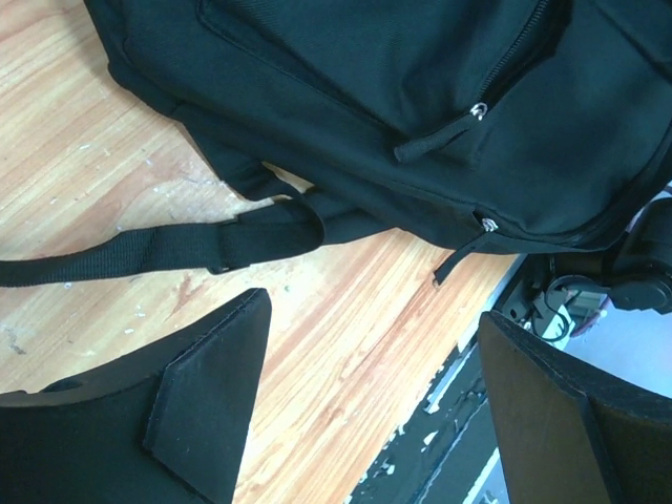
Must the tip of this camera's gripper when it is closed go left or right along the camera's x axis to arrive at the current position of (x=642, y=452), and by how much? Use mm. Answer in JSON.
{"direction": "right", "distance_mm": 27}

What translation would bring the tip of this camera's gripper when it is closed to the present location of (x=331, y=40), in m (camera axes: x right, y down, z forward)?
(-0.013, -0.122, 0.071)

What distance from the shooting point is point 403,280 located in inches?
14.27

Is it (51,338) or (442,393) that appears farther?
(442,393)

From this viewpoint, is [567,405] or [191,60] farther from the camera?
[191,60]

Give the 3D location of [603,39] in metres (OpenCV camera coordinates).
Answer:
(0.193, -0.154, 0.312)

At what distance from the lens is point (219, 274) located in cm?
27.3

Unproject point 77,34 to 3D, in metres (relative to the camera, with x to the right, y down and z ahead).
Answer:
(-0.135, -0.114, 0.247)

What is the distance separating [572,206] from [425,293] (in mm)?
133

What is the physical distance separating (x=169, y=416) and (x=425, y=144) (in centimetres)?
19.7

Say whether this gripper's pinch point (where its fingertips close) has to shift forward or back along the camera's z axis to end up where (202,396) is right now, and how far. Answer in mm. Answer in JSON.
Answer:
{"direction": "back", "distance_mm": 53}

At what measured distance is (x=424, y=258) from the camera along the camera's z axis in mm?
371

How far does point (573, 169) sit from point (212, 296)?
257mm

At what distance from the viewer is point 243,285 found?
11.77 inches

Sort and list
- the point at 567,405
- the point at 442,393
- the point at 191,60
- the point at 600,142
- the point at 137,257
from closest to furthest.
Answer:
1. the point at 567,405
2. the point at 191,60
3. the point at 137,257
4. the point at 600,142
5. the point at 442,393

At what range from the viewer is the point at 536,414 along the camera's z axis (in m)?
0.091

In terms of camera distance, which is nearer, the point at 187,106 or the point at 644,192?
the point at 187,106

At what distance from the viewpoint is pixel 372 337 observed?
13.81 inches

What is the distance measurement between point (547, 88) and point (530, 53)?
4.8cm

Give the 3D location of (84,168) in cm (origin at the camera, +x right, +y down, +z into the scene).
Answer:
(-13.4, -4.5, 25.3)

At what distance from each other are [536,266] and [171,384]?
0.415 meters

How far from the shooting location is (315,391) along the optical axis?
330 mm

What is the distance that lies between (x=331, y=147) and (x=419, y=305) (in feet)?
0.588

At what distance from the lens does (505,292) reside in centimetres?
42.1

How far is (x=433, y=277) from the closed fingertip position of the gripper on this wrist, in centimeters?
23.9

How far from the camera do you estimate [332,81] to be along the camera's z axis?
0.228 metres

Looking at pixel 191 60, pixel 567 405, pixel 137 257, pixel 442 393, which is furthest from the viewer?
pixel 442 393
